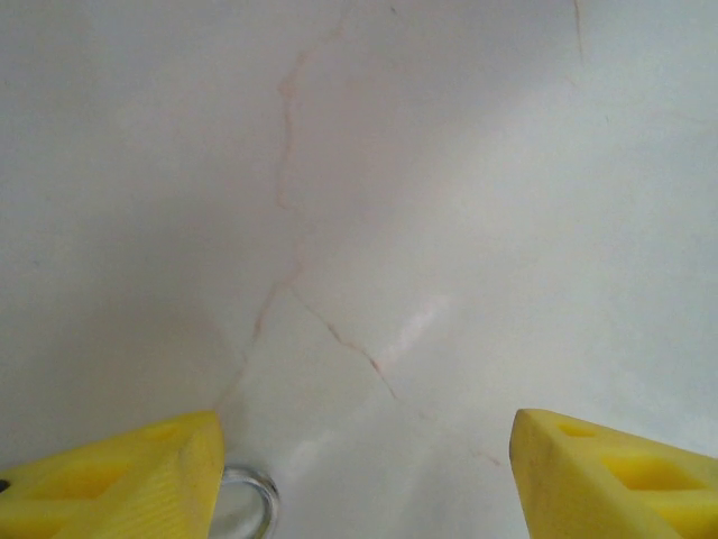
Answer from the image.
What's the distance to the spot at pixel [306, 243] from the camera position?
The depth is 11.3 cm.
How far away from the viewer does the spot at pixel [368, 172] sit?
Its depth is about 11.9 cm.
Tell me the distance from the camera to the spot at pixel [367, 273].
About 12.0 cm from the camera.
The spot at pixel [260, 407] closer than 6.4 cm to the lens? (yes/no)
No
